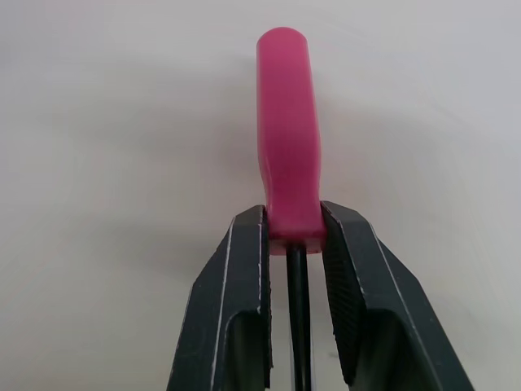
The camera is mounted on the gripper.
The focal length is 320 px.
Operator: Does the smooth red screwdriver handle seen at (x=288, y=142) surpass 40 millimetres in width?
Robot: No
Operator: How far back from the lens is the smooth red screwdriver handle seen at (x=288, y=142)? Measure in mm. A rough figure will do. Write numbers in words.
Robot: Ninety-eight millimetres
